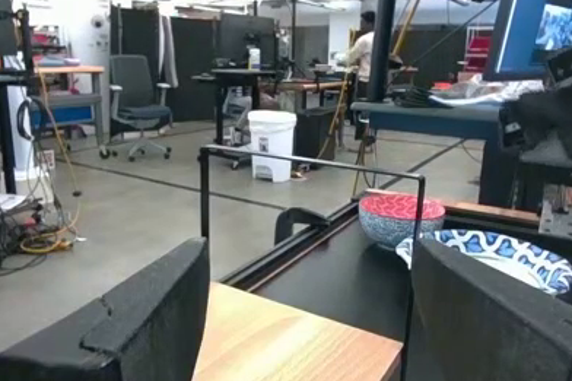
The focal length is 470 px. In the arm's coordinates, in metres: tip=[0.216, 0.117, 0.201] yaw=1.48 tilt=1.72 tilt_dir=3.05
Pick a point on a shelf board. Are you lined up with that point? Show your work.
Shelf board: at (295, 368)
Spot straight below the gripper: below the picture
Error right in the picture ≈ 0.010 m
Error up in the picture ≈ 0.210 m
Picture right, in the arm's axes = (cos(yaw), sin(yaw)) = (cos(1.48), sin(1.48)) = (0.091, 0.996)
Picture up, in the arm's axes = (-sin(yaw), cos(yaw)) = (-0.996, 0.091)
Move = error right · picture right + error up · picture up = 0.010 · (0.091, 0.996) + 0.210 · (-0.996, 0.091) = (-0.208, 0.029) m
New position = tip + move = (0.216, 0.117) + (-0.208, 0.029) = (0.008, 0.146) m
Length of the move = √((-0.208)² + 0.029²) = 0.210 m
Lined up (within 0.02 m)? 0.210 ≥ 0.02, so no
